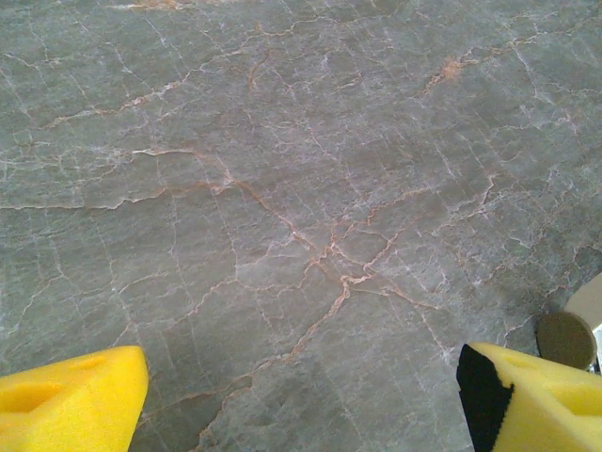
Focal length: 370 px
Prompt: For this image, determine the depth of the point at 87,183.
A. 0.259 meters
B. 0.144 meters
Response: B

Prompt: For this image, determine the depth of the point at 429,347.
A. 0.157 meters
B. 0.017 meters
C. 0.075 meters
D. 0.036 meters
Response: A

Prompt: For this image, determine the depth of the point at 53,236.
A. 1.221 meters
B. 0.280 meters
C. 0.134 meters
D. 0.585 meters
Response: C

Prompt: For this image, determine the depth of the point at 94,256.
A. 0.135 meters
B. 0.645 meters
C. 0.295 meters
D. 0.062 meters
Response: A

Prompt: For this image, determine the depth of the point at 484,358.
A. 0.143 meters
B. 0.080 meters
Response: B

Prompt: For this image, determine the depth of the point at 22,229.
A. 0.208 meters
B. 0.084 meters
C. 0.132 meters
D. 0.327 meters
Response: C

